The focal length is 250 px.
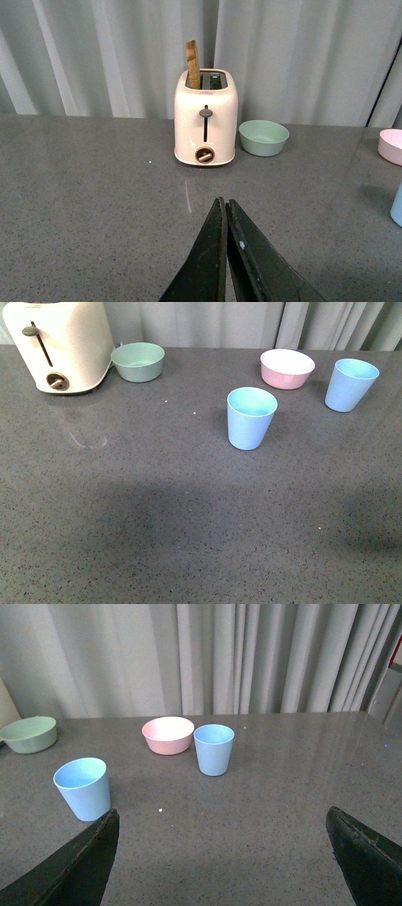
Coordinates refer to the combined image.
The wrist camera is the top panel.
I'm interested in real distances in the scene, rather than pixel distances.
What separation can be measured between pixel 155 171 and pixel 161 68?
318 mm

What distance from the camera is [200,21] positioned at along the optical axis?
0.610 m

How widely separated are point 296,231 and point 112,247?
287 mm

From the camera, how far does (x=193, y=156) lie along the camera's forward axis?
519 mm

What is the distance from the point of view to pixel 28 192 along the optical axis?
1.557 ft

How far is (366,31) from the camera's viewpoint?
2.013 feet

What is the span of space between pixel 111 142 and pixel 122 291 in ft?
1.347

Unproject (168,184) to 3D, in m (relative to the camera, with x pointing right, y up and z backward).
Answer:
(-0.064, -0.060, -0.500)

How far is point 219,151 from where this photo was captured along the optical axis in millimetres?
513

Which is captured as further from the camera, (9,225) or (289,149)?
(289,149)

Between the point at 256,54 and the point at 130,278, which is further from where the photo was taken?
the point at 256,54

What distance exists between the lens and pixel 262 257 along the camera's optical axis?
0.220 ft

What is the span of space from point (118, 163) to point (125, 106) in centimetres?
24.7

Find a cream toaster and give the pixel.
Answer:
(206,116)

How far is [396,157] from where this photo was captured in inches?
22.63

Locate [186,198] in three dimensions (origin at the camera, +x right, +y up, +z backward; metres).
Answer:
(-0.026, -0.081, -0.466)

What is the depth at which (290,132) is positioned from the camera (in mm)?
720

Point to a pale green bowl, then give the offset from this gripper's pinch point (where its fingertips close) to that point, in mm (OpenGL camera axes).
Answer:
[264, 137], offset (161, 67, -565)

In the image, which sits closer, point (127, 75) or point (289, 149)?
point (289, 149)
